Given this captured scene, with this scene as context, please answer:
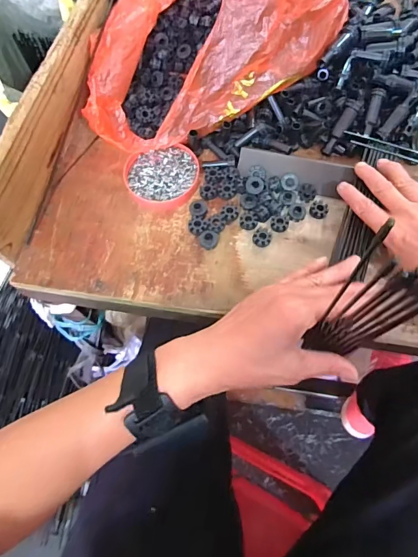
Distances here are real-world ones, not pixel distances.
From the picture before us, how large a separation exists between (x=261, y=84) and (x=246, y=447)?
81.5 centimetres

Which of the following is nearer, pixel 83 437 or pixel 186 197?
pixel 83 437

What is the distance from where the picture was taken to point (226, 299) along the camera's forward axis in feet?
1.26

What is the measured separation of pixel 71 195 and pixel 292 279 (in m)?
0.26

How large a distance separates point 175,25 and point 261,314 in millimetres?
370

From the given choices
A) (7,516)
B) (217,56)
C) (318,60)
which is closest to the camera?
(7,516)

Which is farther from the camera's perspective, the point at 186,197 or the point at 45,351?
the point at 45,351

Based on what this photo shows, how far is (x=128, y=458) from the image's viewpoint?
458 millimetres

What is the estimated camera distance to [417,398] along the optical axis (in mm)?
466

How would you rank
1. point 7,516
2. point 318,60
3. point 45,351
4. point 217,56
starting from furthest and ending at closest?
point 45,351 > point 318,60 > point 217,56 > point 7,516

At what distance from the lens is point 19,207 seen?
0.39 m

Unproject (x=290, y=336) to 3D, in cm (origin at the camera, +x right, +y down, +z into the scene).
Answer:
(6.2, 4.1, 30.0)

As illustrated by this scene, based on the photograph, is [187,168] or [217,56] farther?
[187,168]

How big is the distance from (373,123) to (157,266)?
11.50 inches

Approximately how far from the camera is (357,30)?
42.6 cm

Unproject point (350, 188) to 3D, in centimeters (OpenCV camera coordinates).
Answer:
(14.5, -9.3, 38.0)

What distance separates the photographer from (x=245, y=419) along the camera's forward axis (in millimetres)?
1071

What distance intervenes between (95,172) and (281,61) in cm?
24.6

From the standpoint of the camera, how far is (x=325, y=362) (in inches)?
12.68

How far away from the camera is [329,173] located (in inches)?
16.03

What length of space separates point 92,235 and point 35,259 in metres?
0.06

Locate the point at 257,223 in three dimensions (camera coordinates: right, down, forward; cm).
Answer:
(5.2, -6.0, 40.6)

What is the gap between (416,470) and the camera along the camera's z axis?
0.42 m
